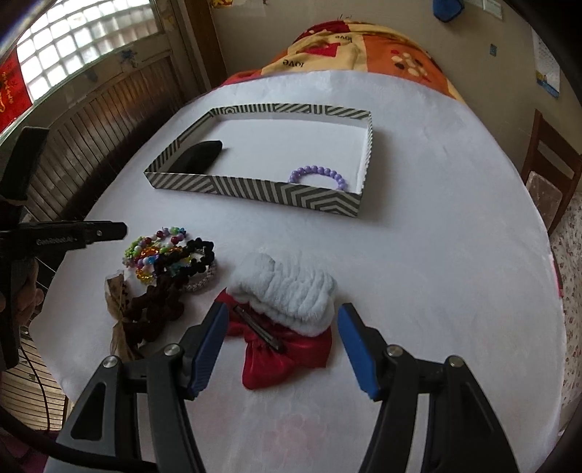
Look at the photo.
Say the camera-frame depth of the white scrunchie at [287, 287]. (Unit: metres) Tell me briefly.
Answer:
It's 0.159 m away.
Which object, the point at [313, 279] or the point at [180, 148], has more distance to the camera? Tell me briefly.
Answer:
The point at [180, 148] is more distant.
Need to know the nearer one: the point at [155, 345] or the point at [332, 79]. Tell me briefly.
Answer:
The nearer one is the point at [155, 345].
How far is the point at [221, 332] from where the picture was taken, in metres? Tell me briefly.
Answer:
It's roughly 0.101 m from the lens.
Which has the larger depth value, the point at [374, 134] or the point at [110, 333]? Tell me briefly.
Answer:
Looks like the point at [374, 134].
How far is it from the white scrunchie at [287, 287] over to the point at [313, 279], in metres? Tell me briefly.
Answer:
Just about 0.022 m.
